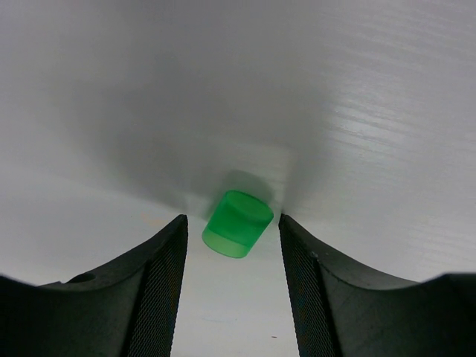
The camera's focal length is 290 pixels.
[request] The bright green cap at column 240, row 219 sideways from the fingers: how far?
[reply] 4 millimetres to the right
